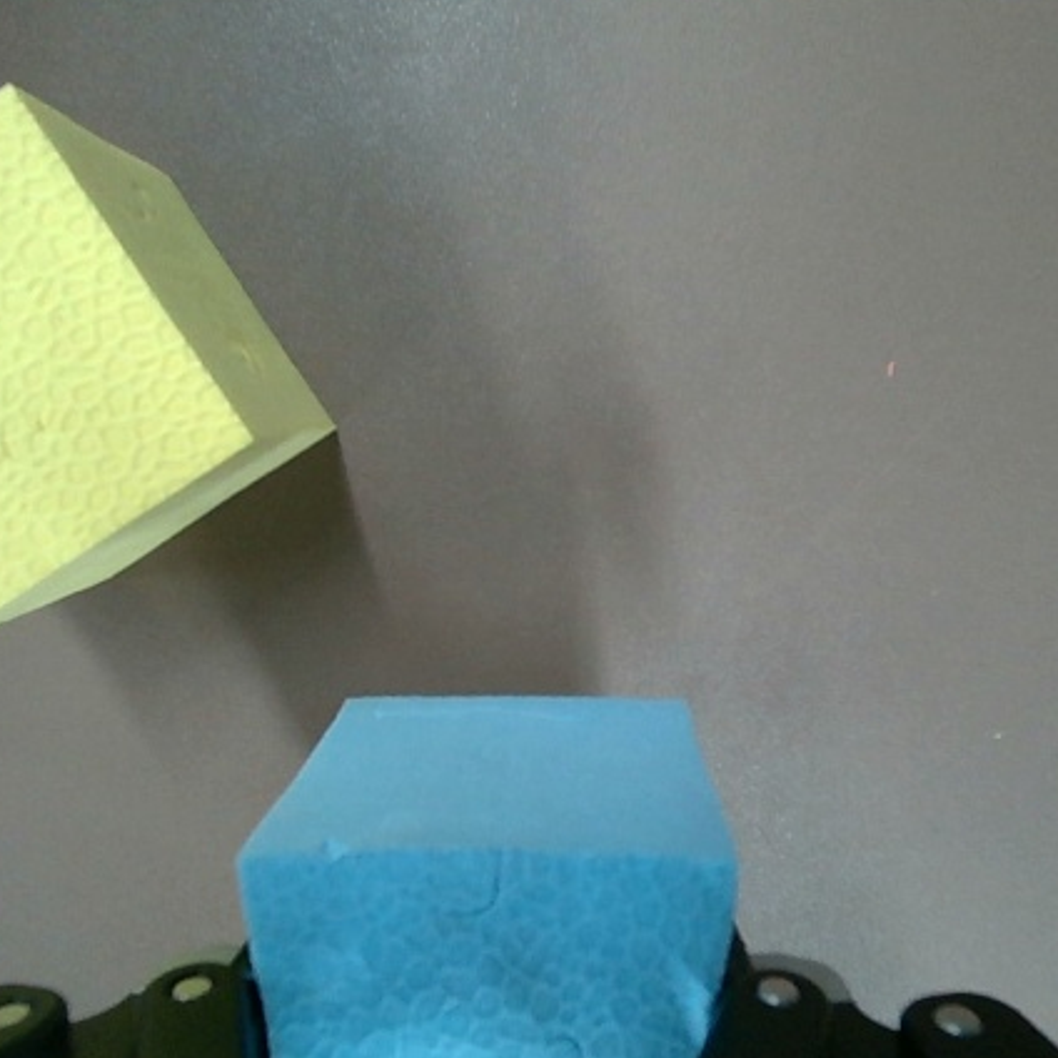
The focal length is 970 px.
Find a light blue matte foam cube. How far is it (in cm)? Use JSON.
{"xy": [487, 884], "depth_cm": 11.5}
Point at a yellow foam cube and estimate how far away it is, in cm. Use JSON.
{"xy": [26, 375], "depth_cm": 14.2}
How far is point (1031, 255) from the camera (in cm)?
20.6
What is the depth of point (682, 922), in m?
0.116
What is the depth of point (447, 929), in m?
0.116
